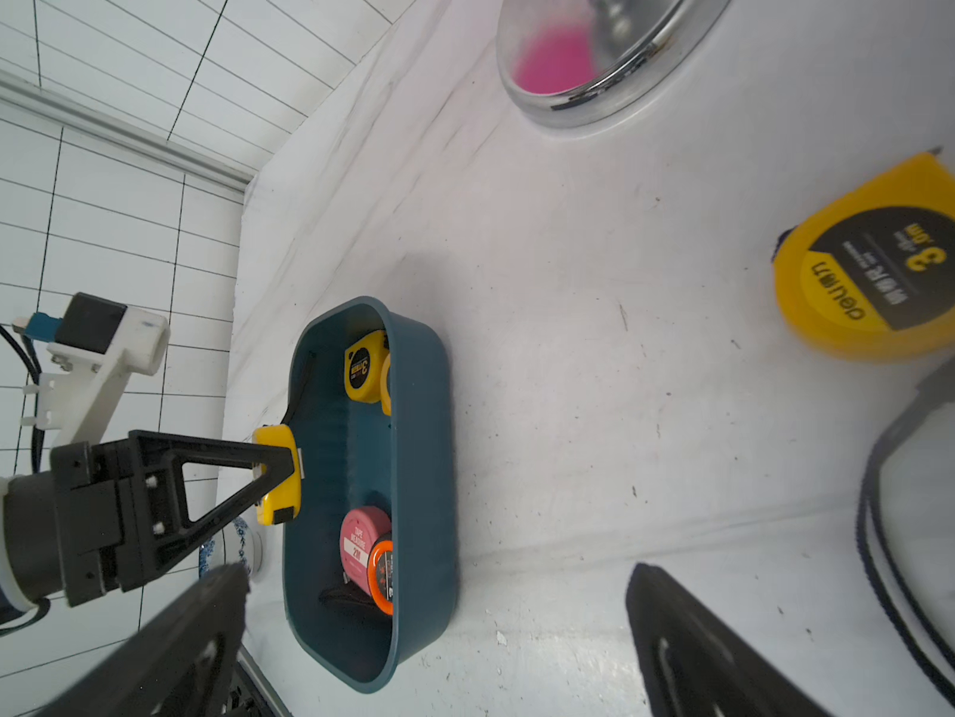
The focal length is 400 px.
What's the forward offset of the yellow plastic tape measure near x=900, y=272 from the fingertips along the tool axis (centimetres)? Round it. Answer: ~7 centimeters
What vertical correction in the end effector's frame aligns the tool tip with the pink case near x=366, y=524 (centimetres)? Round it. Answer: down 18 centimeters
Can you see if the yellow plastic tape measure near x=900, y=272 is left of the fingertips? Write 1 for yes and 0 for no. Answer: 0
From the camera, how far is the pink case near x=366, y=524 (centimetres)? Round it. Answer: ~33 centimeters
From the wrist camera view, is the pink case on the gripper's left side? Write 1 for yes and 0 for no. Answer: 1
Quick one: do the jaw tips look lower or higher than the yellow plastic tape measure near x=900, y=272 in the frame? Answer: lower
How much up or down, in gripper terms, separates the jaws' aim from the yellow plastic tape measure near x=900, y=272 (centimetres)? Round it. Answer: up 5 centimeters
